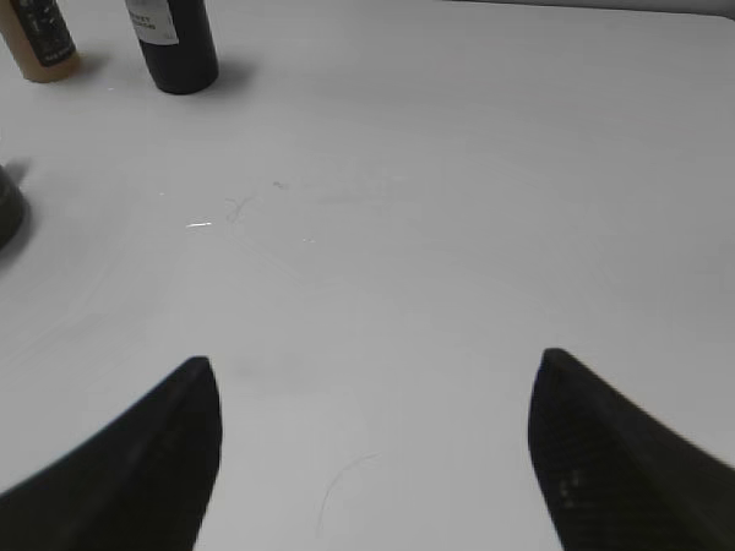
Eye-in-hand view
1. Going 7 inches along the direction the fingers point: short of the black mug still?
Yes.
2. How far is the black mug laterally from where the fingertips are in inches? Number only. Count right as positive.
-9.7
